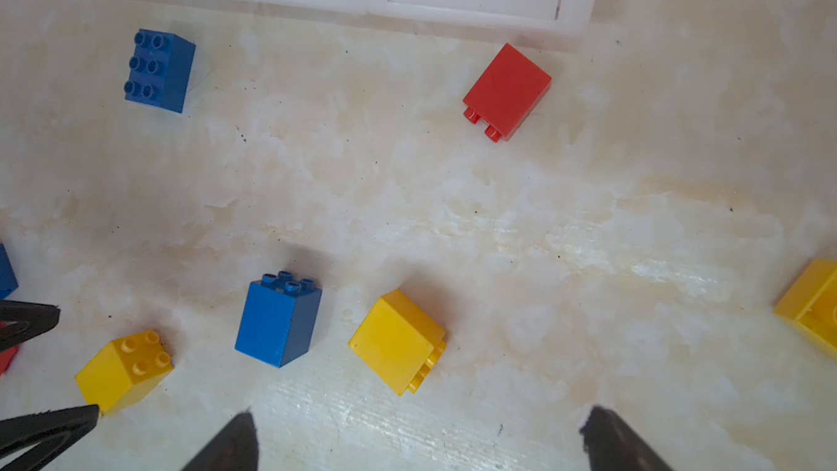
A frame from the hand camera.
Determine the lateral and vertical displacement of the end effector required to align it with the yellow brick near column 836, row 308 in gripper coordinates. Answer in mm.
183 mm to the right, 35 mm down
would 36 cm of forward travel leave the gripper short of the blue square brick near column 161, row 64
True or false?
false
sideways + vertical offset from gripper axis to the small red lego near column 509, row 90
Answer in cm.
5.1 cm to the right, 3.3 cm up
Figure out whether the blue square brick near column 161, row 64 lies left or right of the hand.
left
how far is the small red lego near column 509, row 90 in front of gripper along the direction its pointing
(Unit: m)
about 0.167 m
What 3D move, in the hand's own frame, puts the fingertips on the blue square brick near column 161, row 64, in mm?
174 mm to the left, 35 mm up, 232 mm forward
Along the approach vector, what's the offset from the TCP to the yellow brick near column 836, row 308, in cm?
about 7.8 cm
